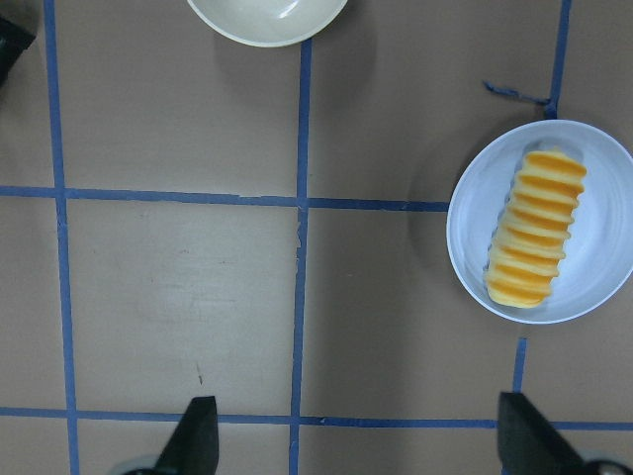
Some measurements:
(1) The surface at 568,238 closer than the surface at 549,382?
A. Yes B. No
Solution: A. Yes
(2) I want to know how far the surface at 84,124 is from the camera.
A. 8.5 in B. 17.4 in C. 35.8 in
Solution: B. 17.4 in
(3) At what distance from the camera does the surface at 172,244 appear?
A. 38.3 in B. 18.3 in C. 80.3 in
Solution: B. 18.3 in
(4) Distance of the surface at 329,44 from the lens?
A. 17.1 in B. 27.3 in
Solution: A. 17.1 in
